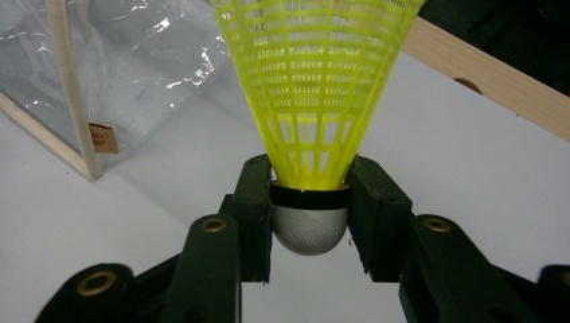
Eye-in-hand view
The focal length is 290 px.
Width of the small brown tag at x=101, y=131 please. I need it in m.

I'd estimate 0.019m.

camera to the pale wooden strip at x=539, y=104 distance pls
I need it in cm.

It's 35.5cm away.

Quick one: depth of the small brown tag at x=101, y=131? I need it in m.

Around 0.236m.

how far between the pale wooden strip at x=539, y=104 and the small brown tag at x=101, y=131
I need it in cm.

approx 47.9cm

